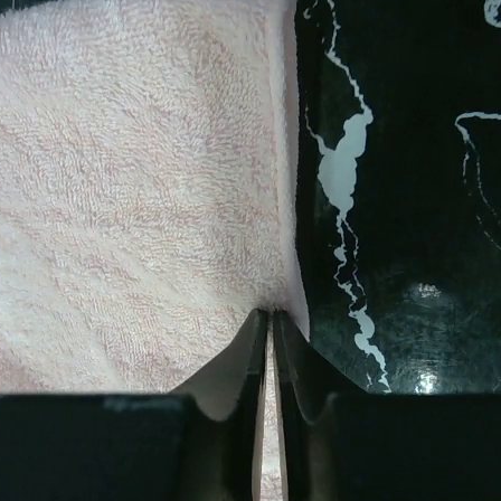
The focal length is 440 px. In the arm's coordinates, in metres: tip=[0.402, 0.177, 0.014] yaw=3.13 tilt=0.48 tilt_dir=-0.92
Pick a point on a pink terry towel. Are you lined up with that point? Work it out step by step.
Pink terry towel: pixel (104, 136)
Where the gripper would land: (269, 319)
Offset right in the image ~ -0.050 m
Offset up in the image ~ 0.060 m
Image right, in the arm's axes = (cos(yaw), sin(yaw)) = (cos(3.13), sin(3.13)) = (-1.000, 0.012)
Image up, in the arm's axes = (-sin(yaw), cos(yaw)) = (-0.012, -1.000)
Move = offset right * image right + offset up * image up = -0.050 * (-1.000, 0.012) + 0.060 * (-0.012, -1.000) = (0.049, -0.061) m
New position = tip + move = (0.402, 0.177) + (0.049, -0.061) = (0.451, 0.116) m
Length of the move = sqrt(0.049**2 + (-0.061)**2) = 0.078 m
Lined up (within 0.02 m)? 0.078 >= 0.02, so no
